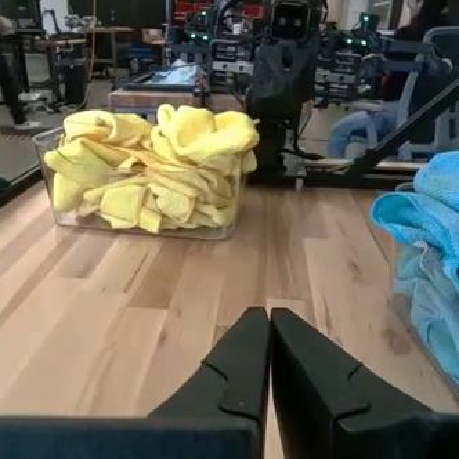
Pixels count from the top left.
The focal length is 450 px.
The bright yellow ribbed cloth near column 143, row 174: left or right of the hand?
Left

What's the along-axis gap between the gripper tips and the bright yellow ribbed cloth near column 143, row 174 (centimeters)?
42.1cm

